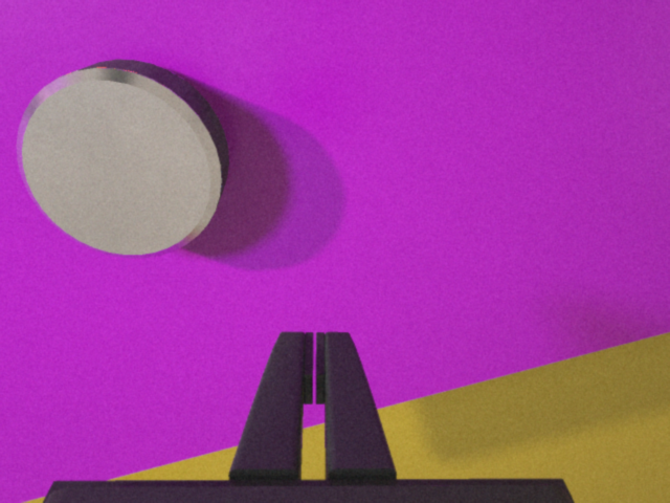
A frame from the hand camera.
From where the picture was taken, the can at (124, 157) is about 21.4 centimetres away.
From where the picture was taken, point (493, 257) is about 28.6 centimetres away.
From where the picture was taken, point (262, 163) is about 25.4 centimetres away.
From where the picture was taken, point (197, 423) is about 33.2 centimetres away.
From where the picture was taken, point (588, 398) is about 125.3 centimetres away.
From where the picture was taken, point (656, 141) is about 25.9 centimetres away.
